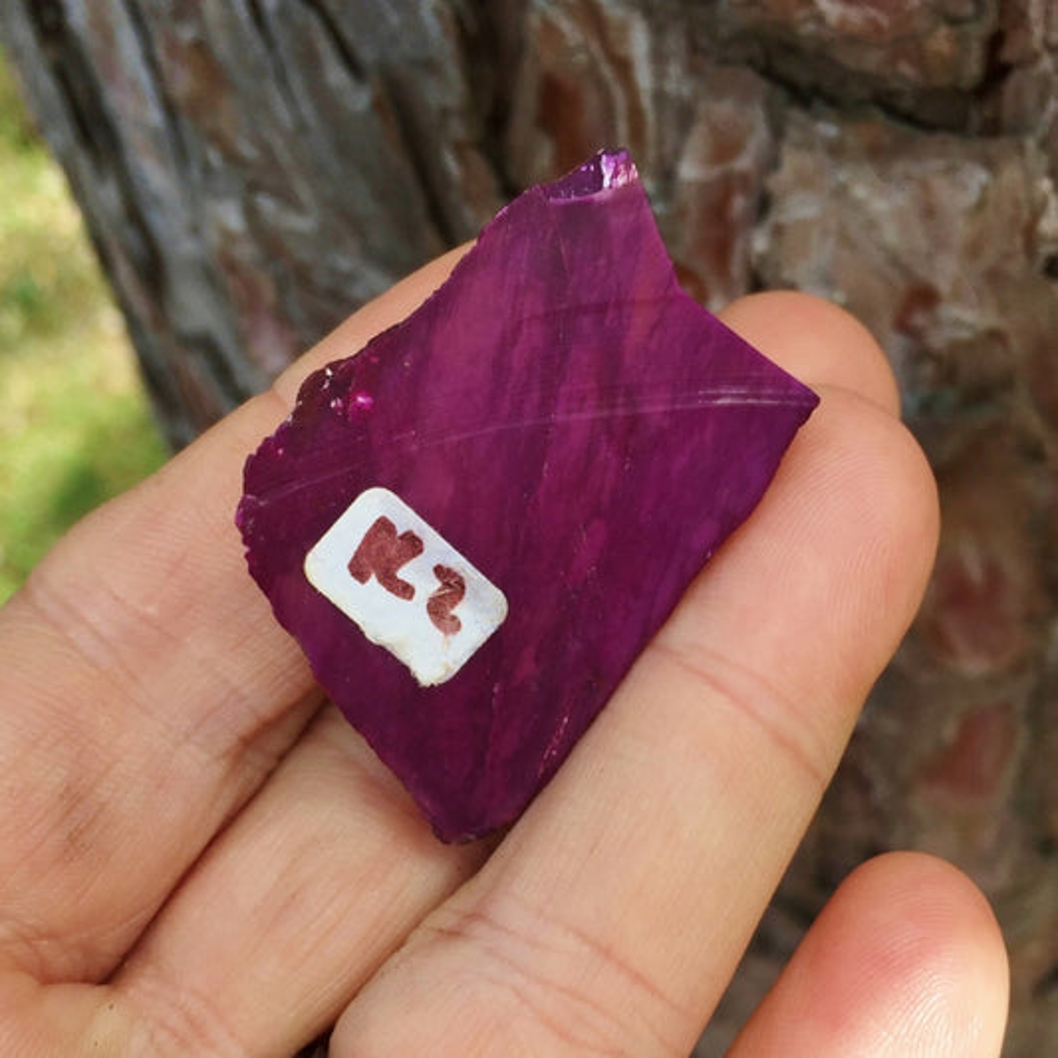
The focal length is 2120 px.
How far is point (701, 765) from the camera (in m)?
0.145
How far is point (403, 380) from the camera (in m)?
0.153
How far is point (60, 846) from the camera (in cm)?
15.2
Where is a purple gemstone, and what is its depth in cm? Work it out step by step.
Pixel: (513, 497)
Edges: (376, 747), (656, 229)
Size in pixels = √((656 - 376)² + (747 - 229)²) = 589 px
Real size ≈ 4.2 cm
Depth = focal length × real size / size in pixels = 2120 × 4.2 / 589 = 15.1 cm
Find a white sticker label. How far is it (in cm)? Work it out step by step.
Pixel: (405, 586)
Edges: (336, 523), (475, 650)
Size in pixels = √((475 - 336)² + (650 - 523)²) = 188 px
Real size ≈ 1.3 cm
Depth = focal length × real size / size in pixels = 2120 × 1.3 / 188 = 14.7 cm
